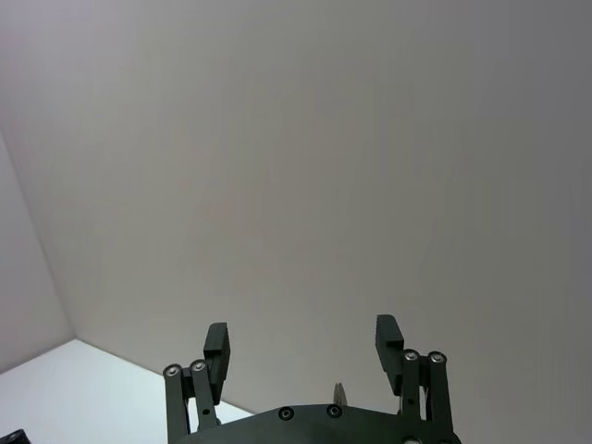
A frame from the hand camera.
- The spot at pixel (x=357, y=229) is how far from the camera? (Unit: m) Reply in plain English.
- Roughly 0.266 meters.
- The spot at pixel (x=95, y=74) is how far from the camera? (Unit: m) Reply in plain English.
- Roughly 0.413 meters.
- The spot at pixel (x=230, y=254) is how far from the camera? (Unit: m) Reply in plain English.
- Roughly 0.363 meters.
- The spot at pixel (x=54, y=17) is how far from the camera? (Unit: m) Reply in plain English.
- Roughly 0.430 meters.
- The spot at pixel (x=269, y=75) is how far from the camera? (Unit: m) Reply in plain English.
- Roughly 0.273 meters.
